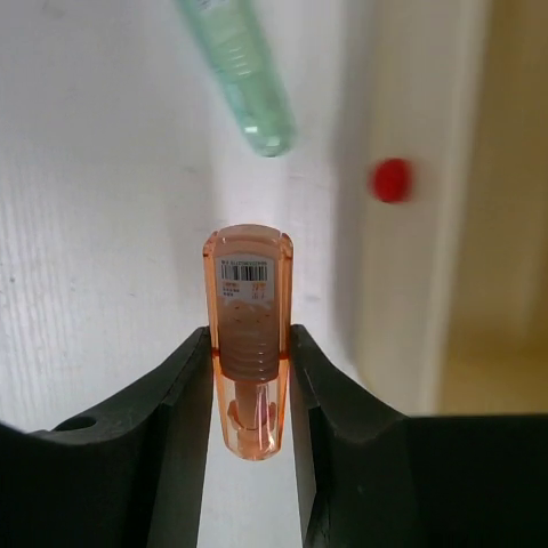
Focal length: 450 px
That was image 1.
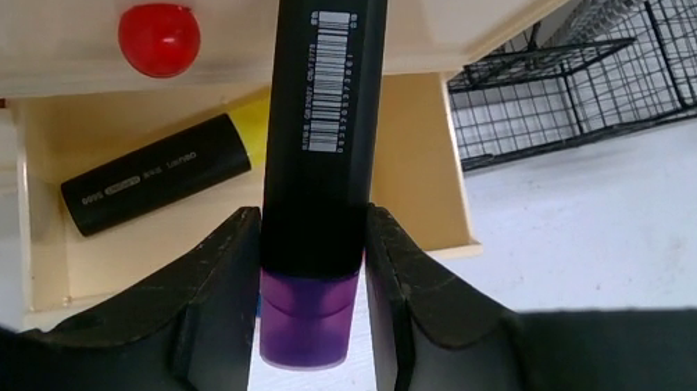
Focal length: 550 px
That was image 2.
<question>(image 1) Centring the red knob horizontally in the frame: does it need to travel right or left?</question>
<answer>left</answer>
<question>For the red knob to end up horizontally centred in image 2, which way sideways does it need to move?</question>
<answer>right</answer>
